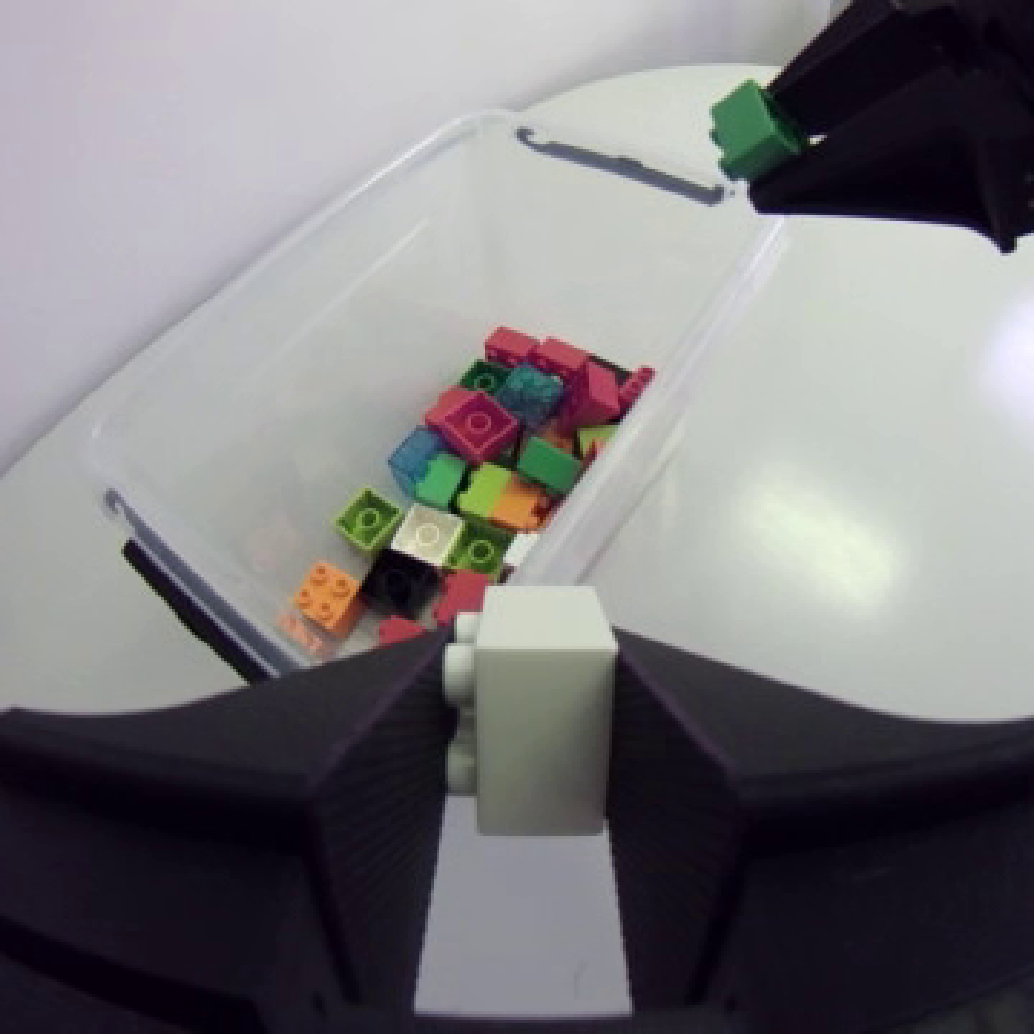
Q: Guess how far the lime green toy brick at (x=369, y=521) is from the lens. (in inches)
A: It's roughly 14.4 in from the lens.
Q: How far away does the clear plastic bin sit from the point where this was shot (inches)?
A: It's about 11.8 in away.
